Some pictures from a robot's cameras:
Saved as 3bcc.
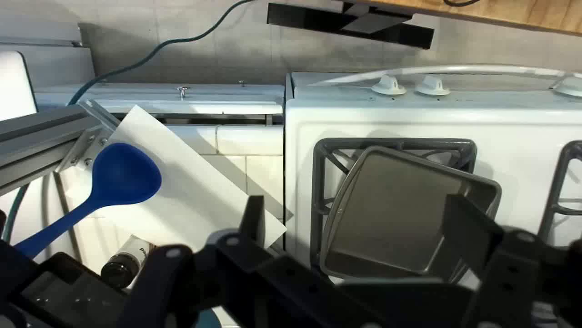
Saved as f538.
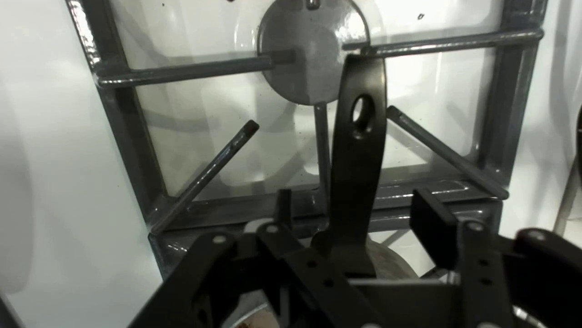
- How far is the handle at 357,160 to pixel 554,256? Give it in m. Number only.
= 0.073
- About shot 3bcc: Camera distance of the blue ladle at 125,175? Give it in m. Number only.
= 0.450
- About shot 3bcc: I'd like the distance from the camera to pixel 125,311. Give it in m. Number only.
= 0.084
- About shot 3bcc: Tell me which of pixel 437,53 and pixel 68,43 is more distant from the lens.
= pixel 437,53
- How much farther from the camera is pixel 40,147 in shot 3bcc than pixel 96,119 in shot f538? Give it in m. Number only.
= 0.196
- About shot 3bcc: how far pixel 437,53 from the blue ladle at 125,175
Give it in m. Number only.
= 1.352
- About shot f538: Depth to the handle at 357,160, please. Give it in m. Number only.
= 0.141
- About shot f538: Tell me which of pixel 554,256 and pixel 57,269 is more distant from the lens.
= pixel 57,269
